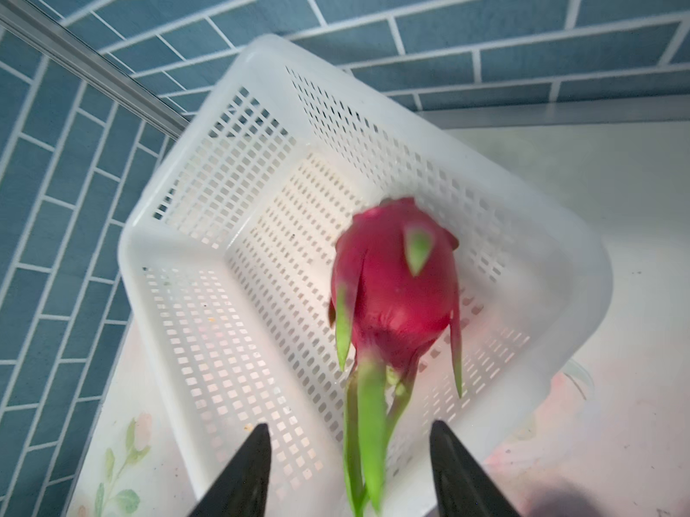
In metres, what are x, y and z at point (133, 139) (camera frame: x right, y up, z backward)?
(-0.346, 0.181, -0.478)

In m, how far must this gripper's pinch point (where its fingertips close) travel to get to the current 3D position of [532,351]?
0.099

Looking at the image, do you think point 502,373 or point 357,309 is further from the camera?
point 357,309

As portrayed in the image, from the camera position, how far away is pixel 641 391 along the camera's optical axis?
18.6cm

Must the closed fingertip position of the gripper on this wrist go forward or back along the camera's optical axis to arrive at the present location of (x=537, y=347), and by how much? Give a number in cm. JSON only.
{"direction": "forward", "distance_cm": 4.2}

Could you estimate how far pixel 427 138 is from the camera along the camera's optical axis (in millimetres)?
185

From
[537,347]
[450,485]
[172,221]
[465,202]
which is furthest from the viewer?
[172,221]

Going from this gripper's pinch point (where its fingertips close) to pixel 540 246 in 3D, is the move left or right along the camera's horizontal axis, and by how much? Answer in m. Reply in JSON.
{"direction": "right", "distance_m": 0.106}

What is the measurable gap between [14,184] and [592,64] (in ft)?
2.096

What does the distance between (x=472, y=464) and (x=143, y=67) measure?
543mm

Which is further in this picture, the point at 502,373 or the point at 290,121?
the point at 290,121

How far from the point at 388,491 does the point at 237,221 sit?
33.2cm

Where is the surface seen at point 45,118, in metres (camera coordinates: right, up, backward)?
(-0.400, 0.175, -0.390)

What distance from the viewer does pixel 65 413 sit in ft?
1.470

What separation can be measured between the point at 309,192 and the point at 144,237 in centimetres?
19.2

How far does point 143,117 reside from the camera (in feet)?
1.568

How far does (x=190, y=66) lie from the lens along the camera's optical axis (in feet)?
1.230

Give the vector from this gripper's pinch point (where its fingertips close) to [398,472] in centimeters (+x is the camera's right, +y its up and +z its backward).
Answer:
(3.0, -5.7, -6.5)

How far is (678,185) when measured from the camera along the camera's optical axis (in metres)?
0.204

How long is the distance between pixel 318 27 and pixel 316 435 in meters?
0.353

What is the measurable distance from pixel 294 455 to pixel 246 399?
65 millimetres

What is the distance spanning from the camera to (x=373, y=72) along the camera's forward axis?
0.300 meters

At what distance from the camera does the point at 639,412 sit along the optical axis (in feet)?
0.603

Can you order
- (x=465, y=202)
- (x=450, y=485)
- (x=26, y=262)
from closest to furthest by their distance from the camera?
(x=450, y=485), (x=465, y=202), (x=26, y=262)

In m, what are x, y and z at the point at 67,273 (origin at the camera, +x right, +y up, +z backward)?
(-0.415, -0.021, -0.429)

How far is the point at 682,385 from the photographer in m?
0.179

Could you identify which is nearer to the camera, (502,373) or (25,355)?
(502,373)
